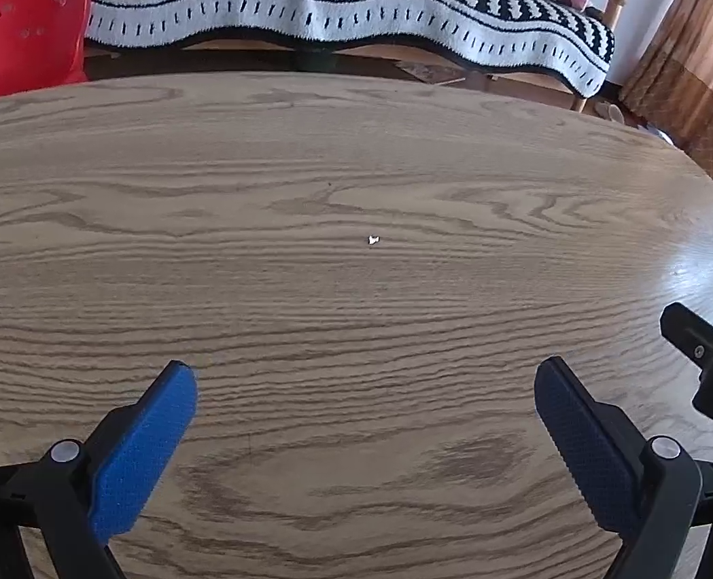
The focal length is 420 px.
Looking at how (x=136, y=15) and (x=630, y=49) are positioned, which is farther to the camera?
(x=630, y=49)

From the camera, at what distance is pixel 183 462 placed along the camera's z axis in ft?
0.523

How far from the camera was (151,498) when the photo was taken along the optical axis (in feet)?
0.479

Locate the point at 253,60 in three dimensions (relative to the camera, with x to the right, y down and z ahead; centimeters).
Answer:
(-25.4, -54.8, 88.0)

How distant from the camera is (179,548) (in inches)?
5.36

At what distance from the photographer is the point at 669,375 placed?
228 mm

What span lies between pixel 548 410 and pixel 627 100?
2.462 m

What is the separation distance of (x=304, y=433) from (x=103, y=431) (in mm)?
112

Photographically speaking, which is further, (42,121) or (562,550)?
(42,121)

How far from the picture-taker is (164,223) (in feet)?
0.781

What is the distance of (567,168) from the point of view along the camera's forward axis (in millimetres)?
368

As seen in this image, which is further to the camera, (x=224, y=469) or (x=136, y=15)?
(x=136, y=15)

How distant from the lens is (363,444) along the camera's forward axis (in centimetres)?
18.0

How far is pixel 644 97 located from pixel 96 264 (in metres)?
2.486

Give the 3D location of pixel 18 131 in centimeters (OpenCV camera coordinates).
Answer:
(-31.2, -13.3, 26.9)

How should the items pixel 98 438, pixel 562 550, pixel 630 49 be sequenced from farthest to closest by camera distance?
pixel 630 49
pixel 562 550
pixel 98 438

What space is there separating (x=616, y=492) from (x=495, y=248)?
0.739ft

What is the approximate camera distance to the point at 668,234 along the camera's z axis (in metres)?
0.337

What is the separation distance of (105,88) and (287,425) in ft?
1.206

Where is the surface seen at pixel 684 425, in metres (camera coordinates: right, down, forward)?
(0.215, 0.098, 0.204)

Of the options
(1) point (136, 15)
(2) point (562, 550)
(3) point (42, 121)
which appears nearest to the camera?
(2) point (562, 550)

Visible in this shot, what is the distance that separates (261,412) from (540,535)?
0.145 m

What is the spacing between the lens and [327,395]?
192 mm
